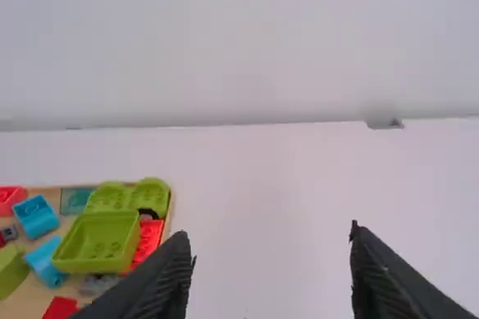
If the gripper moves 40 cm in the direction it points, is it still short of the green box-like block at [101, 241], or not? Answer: No
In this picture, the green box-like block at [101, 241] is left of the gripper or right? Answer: Left
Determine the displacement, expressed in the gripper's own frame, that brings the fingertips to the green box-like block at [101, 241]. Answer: Left: 17.4 cm, down: 17.6 cm, forward: 17.3 cm
